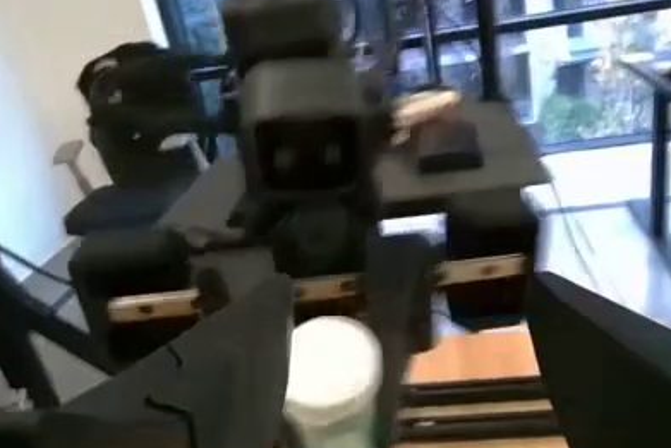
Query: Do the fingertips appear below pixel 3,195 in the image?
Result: Yes.
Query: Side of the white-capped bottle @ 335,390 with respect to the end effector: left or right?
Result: Left.
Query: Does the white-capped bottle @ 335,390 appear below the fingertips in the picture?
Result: Yes.
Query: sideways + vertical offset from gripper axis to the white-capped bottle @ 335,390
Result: 1.8 centimetres to the left / 3.4 centimetres down.
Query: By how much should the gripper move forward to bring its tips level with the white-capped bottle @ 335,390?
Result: About 1.2 centimetres.
